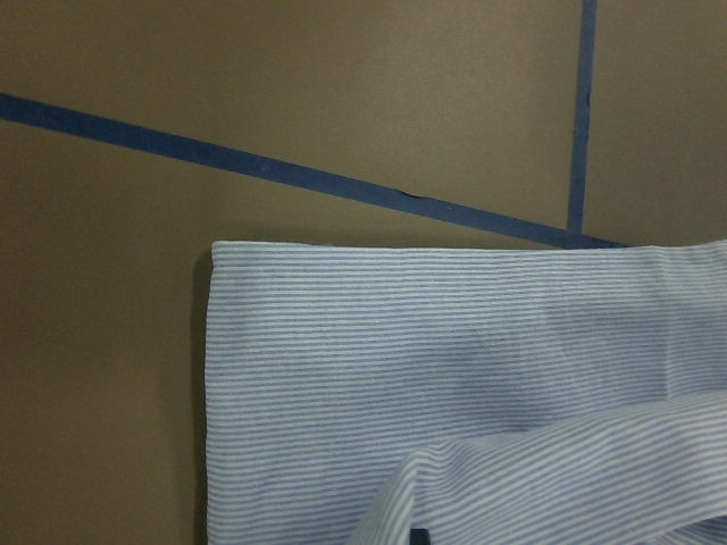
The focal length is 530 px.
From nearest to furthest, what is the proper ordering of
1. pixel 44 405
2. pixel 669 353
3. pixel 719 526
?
1. pixel 44 405
2. pixel 719 526
3. pixel 669 353

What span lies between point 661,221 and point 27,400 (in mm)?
322

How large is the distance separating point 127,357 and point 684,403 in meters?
0.239

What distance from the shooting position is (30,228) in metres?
0.201

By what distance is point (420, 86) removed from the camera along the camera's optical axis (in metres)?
0.259

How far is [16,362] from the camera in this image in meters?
0.197

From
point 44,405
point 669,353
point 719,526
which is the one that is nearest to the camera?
point 44,405

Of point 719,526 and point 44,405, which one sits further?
point 719,526

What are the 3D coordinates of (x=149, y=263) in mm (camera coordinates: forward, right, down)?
(214, -87, -5)

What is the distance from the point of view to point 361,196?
0.245 metres

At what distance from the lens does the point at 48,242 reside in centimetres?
20.3

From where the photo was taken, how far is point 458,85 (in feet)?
0.870

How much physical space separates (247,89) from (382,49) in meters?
0.069

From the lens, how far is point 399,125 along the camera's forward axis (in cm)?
25.4

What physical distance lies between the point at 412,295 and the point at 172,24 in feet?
0.509

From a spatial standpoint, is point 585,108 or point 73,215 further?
point 585,108

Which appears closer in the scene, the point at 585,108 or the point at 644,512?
the point at 644,512

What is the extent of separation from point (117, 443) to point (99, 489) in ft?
0.060

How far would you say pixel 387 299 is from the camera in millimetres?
231

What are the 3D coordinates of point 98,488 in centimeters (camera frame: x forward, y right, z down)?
(20.2, -10.2, 8.2)

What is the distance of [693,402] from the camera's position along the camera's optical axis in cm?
23.6

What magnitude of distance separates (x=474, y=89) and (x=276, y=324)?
15.6cm

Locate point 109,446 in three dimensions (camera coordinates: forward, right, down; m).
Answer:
(0.204, -0.099, 0.066)
